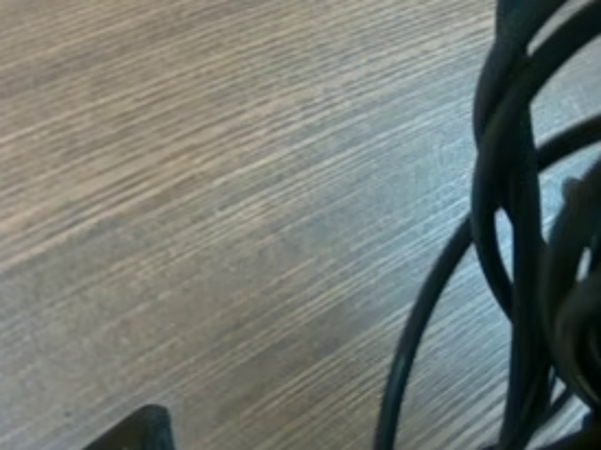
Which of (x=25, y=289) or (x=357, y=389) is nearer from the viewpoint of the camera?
(x=25, y=289)

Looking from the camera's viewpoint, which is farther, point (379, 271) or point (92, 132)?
point (379, 271)

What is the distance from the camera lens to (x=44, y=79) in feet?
0.827

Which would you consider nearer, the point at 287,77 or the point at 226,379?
the point at 226,379

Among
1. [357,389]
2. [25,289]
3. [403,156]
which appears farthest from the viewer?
[403,156]

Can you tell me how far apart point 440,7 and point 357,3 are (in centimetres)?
4.1

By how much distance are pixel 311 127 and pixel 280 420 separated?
0.110 m

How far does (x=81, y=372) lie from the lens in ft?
0.773

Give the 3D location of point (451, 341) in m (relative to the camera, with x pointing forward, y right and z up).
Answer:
(0.276, 0.060, -0.046)

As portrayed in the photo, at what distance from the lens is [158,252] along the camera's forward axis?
0.822 ft

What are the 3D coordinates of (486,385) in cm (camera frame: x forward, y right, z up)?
(27.7, 7.4, -6.4)

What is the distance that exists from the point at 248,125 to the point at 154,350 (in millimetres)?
88

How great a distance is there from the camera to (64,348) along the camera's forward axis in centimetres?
23.5

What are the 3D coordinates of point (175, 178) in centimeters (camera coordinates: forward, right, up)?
(25.8, -4.3, 1.7)

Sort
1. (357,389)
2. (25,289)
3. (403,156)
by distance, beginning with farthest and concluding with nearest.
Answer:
(403,156) > (357,389) > (25,289)

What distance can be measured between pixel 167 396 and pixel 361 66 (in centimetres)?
14.9

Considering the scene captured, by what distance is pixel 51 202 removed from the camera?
0.244 metres

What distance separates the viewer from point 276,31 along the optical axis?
0.929 ft

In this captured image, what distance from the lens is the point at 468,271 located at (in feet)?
0.936

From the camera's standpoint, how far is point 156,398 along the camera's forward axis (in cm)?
24.0

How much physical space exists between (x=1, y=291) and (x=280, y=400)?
0.097m

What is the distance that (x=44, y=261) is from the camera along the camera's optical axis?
23.9 cm
